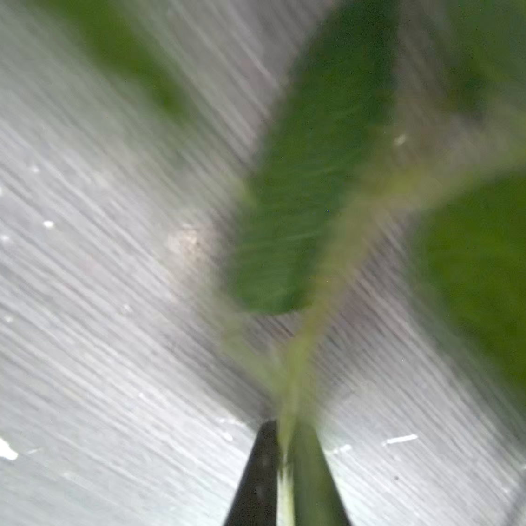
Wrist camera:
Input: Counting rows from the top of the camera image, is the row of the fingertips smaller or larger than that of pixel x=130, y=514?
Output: smaller
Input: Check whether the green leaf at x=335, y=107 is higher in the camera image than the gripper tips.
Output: yes
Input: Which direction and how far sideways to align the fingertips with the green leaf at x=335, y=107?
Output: right by 1.0 cm
